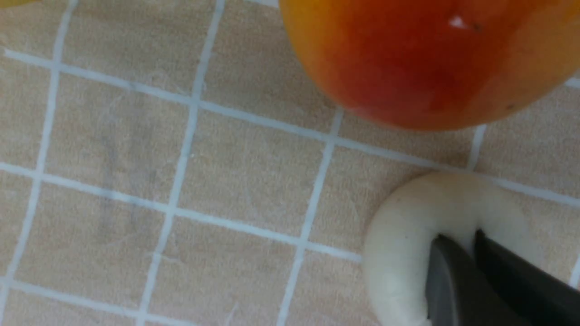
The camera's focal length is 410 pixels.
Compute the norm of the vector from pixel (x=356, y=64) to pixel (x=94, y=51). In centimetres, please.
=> It's about 10.2 cm.
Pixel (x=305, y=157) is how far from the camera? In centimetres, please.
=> 14.7 cm, roughly.
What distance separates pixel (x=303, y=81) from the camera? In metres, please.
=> It's about 0.145 m away.
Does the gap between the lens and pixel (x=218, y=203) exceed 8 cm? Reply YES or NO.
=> YES
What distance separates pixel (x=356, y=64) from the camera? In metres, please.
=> About 0.092 m from the camera.
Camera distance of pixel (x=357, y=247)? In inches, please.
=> The depth is 5.9 in.
